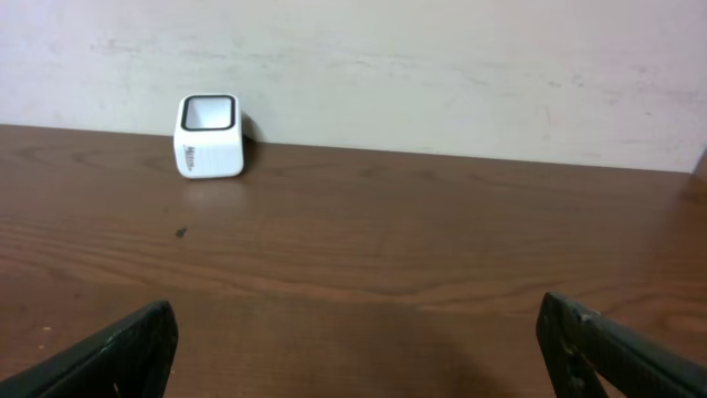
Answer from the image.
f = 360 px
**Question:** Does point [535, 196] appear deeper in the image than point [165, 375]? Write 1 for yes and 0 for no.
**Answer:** 1

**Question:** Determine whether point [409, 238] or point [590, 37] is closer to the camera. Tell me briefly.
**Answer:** Point [409, 238], by the look of it.

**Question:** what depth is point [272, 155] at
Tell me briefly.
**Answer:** About 57.4 cm.

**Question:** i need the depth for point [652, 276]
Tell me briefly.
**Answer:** Point [652, 276] sits about 36.5 cm away.

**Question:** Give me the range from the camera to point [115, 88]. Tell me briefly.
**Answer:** The camera is 59.4 cm from point [115, 88].

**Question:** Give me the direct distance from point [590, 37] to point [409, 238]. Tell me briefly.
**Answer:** Roughly 39.8 cm in a straight line.

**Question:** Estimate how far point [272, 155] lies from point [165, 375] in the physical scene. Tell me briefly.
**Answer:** Around 50.1 cm.

